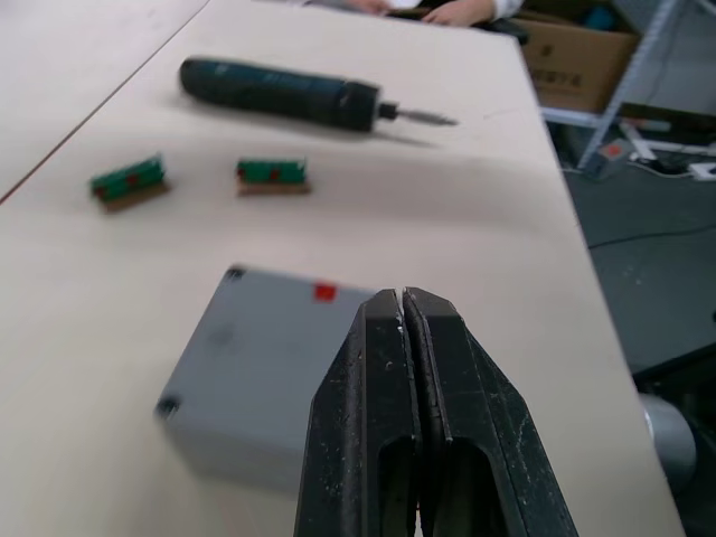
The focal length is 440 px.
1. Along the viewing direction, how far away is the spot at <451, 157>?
Approx. 0.367 m.
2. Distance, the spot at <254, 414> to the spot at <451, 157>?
Approx. 0.285 m.
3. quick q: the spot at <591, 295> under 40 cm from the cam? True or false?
True.
